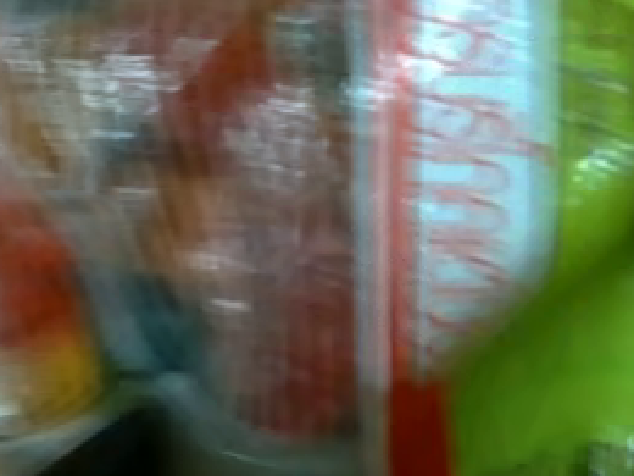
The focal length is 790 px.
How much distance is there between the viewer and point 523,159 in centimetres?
7.8

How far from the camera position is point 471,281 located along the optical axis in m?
0.082

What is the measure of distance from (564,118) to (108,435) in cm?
5.8

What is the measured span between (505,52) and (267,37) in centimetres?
2.5

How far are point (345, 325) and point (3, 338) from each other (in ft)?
0.130

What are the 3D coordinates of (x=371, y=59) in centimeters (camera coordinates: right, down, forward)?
(0.6, -1.8, 8.0)

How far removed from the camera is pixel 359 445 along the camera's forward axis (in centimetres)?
8.9

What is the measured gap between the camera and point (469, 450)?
8.8 cm

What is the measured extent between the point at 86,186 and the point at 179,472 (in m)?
0.033

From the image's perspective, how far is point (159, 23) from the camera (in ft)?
0.286

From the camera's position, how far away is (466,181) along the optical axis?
80 millimetres

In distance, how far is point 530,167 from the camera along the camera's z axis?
0.255 feet

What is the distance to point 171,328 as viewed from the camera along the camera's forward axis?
0.304 ft

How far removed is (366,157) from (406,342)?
0.066 feet

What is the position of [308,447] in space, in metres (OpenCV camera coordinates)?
(-0.001, 0.023, 0.090)

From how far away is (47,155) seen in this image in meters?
0.091

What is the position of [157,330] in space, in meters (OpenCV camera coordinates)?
(-0.017, 0.010, 0.093)

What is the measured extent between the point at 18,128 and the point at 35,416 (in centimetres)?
3.3
